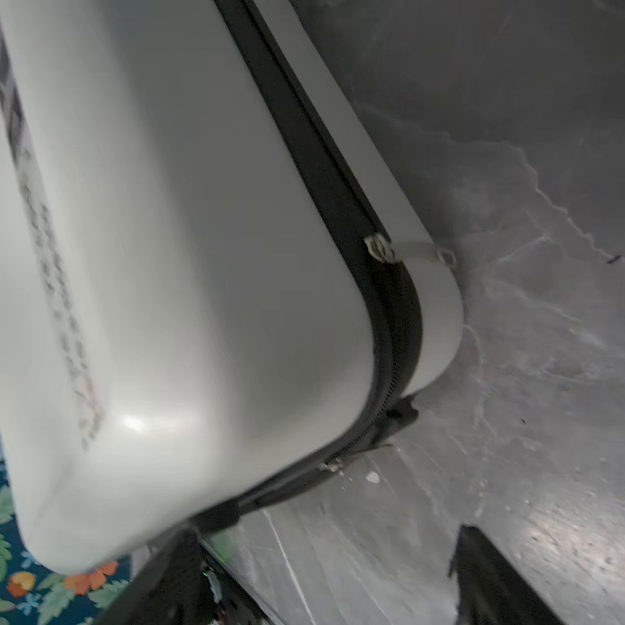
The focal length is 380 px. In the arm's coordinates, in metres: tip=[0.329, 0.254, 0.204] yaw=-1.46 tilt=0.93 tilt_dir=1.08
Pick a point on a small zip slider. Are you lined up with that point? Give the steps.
Small zip slider: pixel (387, 251)
Spot straight below the gripper: (555, 423)
Gap right in the picture ≈ -0.038 m
Gap up in the picture ≈ 0.084 m
Picture right, in the arm's axes = (cos(yaw), sin(yaw)) = (cos(-1.46), sin(-1.46)) = (0.111, -0.994)
Picture up, in the arm's axes = (-sin(yaw), cos(yaw)) = (0.994, 0.111)
Move = gap right × picture right + gap up × picture up = -0.038 × (0.111, -0.994) + 0.084 × (0.994, 0.111) = (0.079, 0.047) m
Target = tip + move = (0.329, 0.254) + (0.079, 0.047) = (0.408, 0.301) m
Distance to move = √(0.079² + 0.047²) = 0.092 m
Lined up (within 0.02 m)? 0.092 ≥ 0.02, so no
